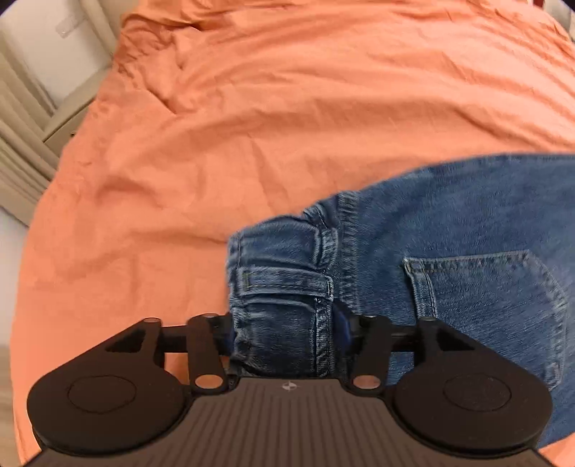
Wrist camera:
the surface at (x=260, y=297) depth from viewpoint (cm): 12.9
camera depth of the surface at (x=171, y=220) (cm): 22.4
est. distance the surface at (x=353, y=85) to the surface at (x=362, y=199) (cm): 17.4
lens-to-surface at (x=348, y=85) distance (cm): 26.2
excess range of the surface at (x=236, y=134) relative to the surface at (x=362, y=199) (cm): 8.4
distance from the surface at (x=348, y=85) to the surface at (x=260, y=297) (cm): 25.7
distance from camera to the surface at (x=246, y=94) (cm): 28.3
